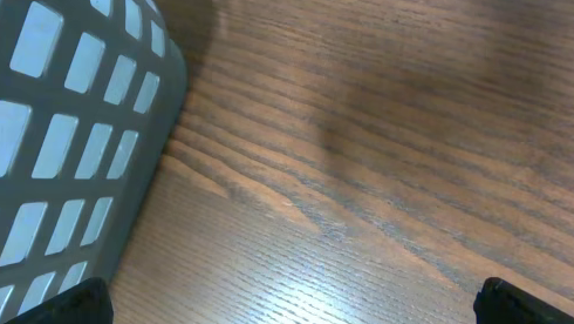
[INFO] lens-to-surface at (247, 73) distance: 23.7 centimeters
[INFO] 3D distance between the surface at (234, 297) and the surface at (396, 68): 16.2 centimeters
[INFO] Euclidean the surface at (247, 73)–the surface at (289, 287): 13.0 centimeters
